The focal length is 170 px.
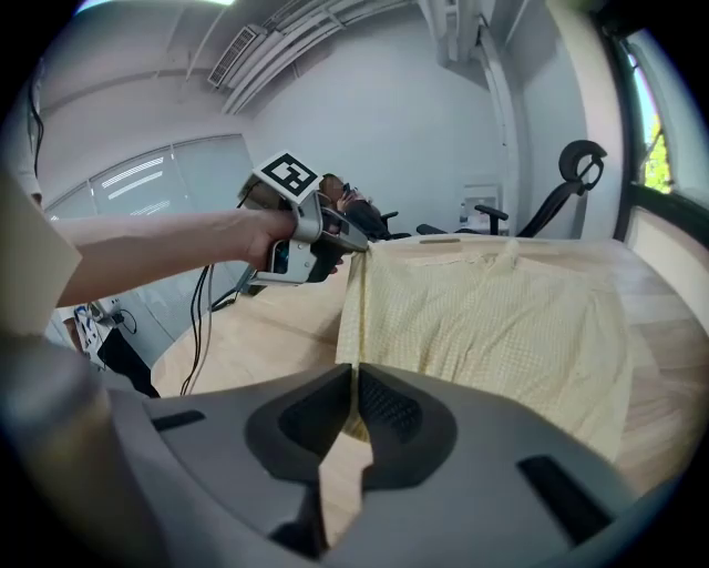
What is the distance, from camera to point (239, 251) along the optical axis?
159 mm

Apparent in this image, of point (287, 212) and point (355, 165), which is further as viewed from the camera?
point (355, 165)

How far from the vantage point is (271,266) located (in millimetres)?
173

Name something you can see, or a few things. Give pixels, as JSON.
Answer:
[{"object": "pants", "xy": [487, 311]}]

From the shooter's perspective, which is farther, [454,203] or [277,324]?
[454,203]

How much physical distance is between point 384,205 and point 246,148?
8.144ft

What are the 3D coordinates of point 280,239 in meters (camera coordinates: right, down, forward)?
(-0.084, -0.047, 0.178)

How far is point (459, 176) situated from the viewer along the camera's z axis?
4.275ft

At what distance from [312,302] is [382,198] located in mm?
1751

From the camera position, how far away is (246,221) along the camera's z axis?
0.156m

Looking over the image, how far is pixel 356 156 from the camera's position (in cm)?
160.7

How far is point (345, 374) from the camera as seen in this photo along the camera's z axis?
3.80 inches

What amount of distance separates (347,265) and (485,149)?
1.780 metres

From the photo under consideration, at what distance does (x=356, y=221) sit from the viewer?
0.976m

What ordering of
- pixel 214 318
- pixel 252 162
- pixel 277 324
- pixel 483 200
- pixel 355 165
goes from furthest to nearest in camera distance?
pixel 252 162 → pixel 355 165 → pixel 483 200 → pixel 214 318 → pixel 277 324

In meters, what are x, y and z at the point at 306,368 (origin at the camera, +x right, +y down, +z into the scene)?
(-0.069, 0.127, 0.218)

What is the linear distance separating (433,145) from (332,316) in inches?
71.96

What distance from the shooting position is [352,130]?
144.4 centimetres
